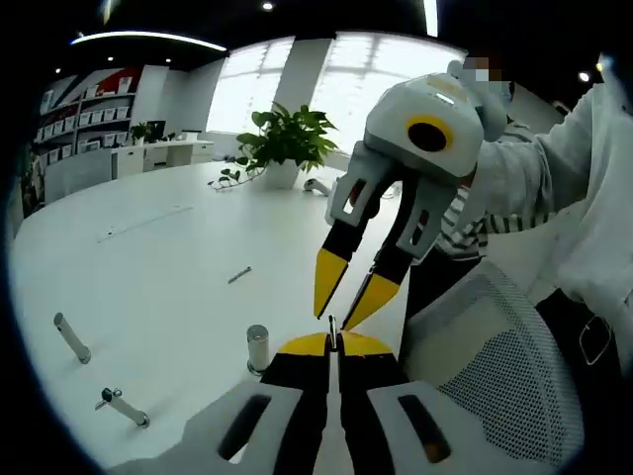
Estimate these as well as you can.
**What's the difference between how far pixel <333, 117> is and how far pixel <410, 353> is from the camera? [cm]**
202.7

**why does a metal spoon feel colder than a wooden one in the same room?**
metal conducts heat away from your hand faster than wood does.

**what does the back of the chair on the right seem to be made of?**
it looks like a woven mesh.

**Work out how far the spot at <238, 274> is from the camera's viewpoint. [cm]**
31.0

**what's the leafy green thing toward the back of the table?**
a potted plant

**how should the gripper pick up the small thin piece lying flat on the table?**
pinch it gently with the fingertips

